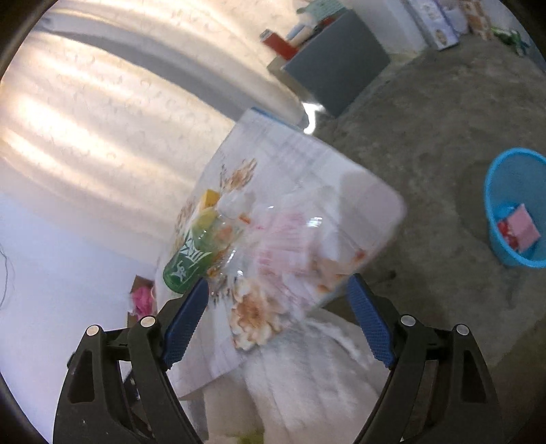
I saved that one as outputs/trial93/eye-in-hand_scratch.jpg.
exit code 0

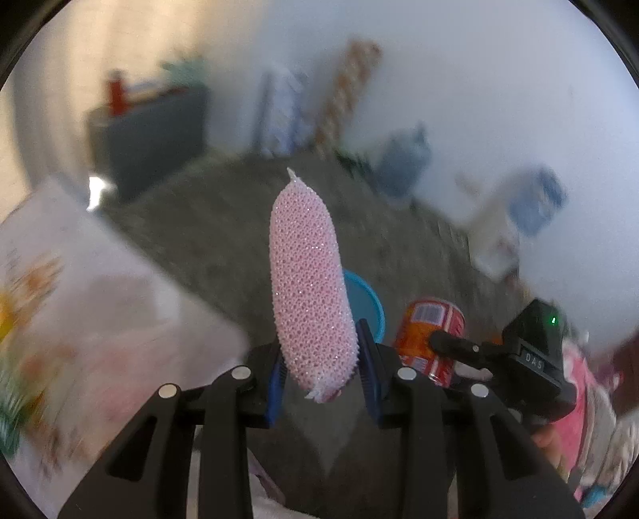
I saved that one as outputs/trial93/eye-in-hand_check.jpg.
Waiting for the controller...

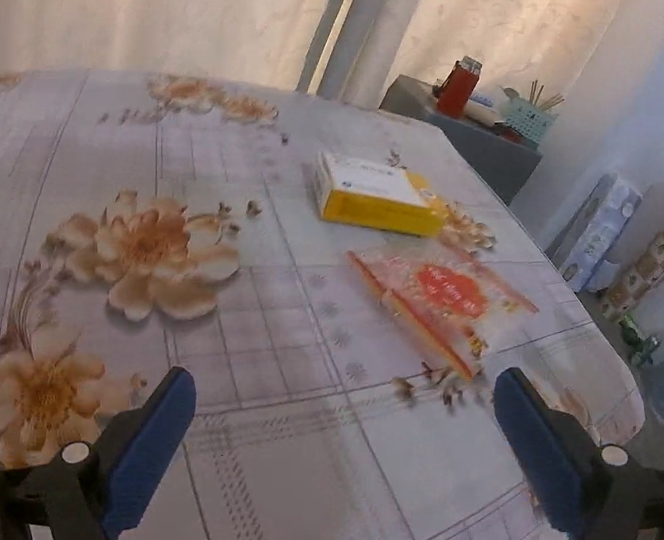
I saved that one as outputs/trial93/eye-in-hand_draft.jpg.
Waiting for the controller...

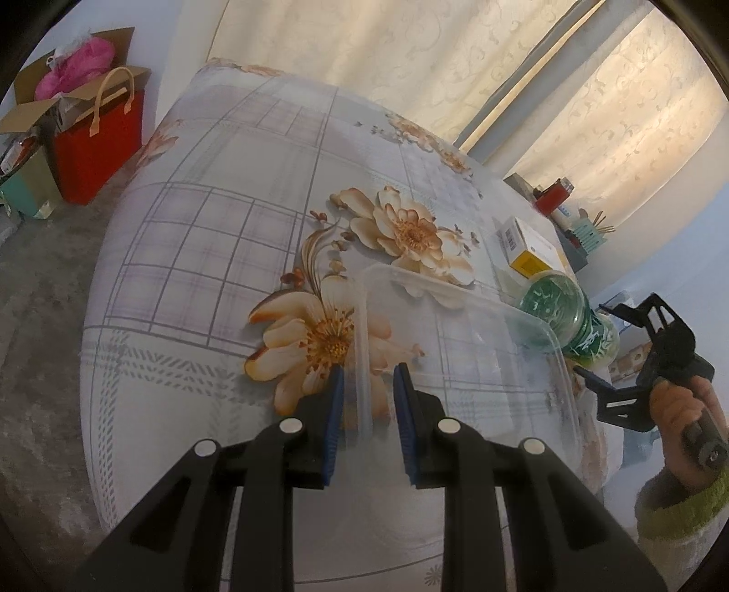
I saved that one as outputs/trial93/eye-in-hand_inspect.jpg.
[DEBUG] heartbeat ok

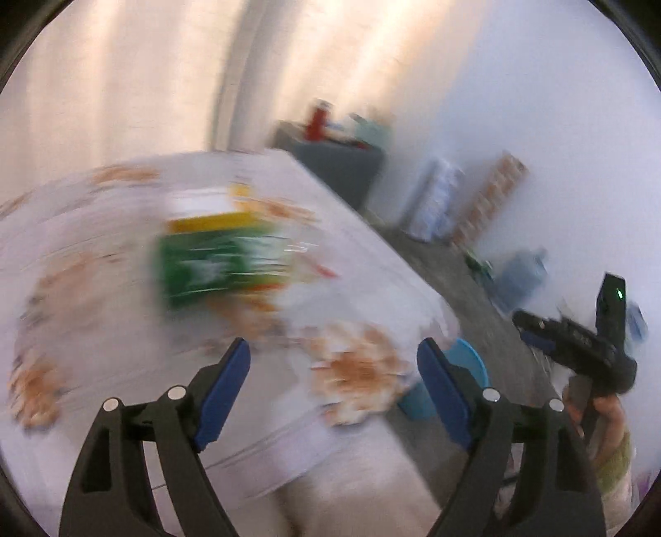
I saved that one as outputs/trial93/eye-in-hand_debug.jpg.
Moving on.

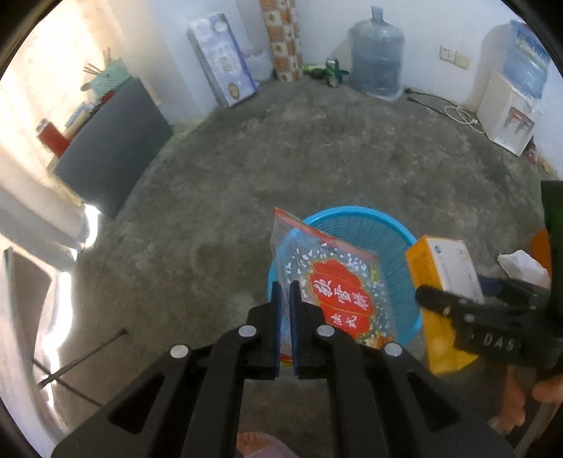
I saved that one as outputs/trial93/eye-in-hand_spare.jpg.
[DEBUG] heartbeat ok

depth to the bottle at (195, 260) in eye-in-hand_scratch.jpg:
12.3in.
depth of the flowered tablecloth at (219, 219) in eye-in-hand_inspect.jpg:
5.5in.
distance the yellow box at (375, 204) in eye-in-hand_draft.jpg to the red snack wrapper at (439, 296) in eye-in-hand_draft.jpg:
3.8in.
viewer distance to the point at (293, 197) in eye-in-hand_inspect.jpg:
6.9in.
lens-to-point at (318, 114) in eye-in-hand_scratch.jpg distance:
43.0in.
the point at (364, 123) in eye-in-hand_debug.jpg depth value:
43.1in.
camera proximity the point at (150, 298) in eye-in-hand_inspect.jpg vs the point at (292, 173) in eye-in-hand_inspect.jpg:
The point at (150, 298) in eye-in-hand_inspect.jpg.
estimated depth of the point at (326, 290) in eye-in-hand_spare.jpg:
5.6in.
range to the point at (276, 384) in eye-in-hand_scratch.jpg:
7.6in.
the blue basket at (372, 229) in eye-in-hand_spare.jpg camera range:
13.4in.
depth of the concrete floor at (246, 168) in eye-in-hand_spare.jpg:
27.7in.
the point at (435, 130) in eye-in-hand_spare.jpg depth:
26.1in.
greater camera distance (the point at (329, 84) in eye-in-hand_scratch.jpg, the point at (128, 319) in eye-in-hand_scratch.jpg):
The point at (128, 319) in eye-in-hand_scratch.jpg.
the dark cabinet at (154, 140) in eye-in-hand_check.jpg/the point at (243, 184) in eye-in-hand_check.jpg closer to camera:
The dark cabinet at (154, 140) in eye-in-hand_check.jpg.
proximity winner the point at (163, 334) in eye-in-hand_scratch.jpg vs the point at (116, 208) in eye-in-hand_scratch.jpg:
The point at (163, 334) in eye-in-hand_scratch.jpg.
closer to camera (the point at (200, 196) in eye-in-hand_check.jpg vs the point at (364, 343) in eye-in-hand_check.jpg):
The point at (364, 343) in eye-in-hand_check.jpg.
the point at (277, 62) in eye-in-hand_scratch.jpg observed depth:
33.5in.
